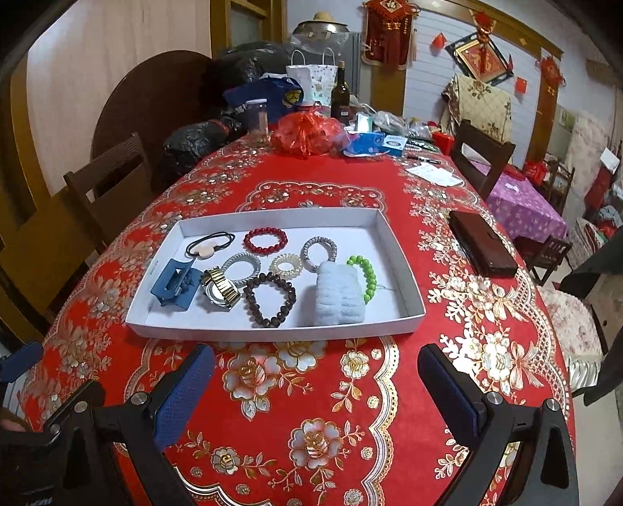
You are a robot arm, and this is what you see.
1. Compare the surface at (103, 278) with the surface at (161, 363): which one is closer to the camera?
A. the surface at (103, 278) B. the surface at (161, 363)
B
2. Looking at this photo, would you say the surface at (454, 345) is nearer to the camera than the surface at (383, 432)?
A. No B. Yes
A
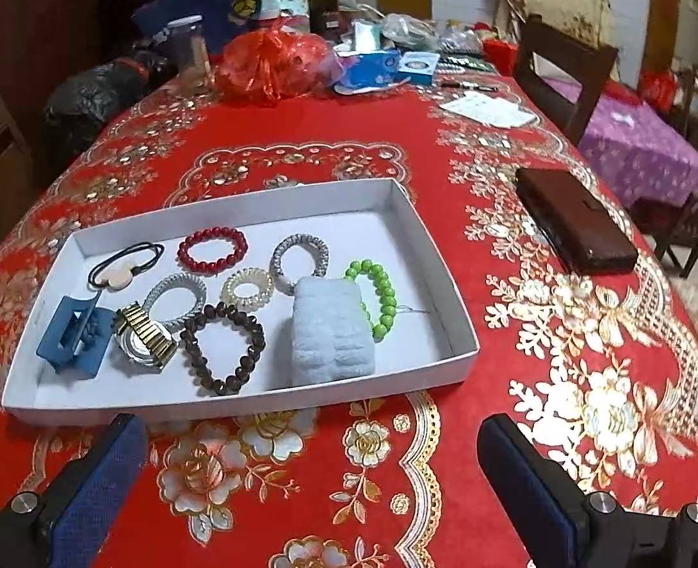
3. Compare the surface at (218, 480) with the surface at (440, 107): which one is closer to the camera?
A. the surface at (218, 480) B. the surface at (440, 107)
A
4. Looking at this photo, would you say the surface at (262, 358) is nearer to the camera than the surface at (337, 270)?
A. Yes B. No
A
